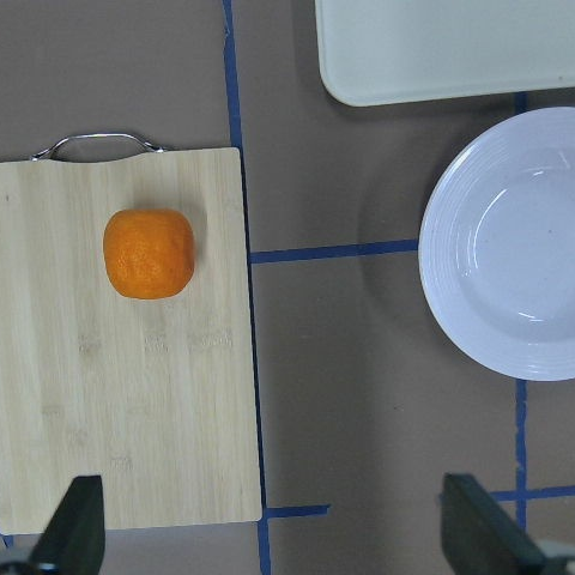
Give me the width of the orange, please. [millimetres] 67
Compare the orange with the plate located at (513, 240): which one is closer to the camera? orange
